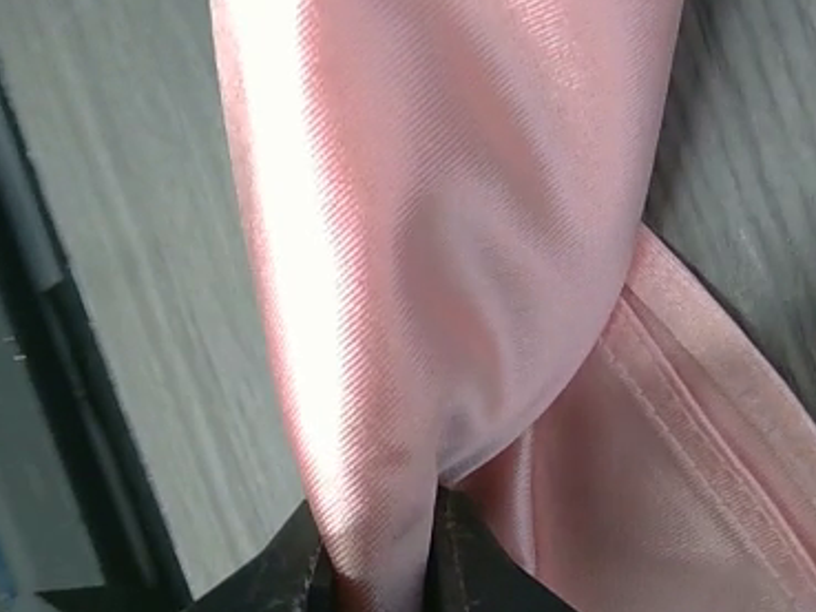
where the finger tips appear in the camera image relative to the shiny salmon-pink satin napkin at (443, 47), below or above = below
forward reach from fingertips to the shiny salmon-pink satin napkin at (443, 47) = 1 centimetre
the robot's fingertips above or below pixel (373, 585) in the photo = above
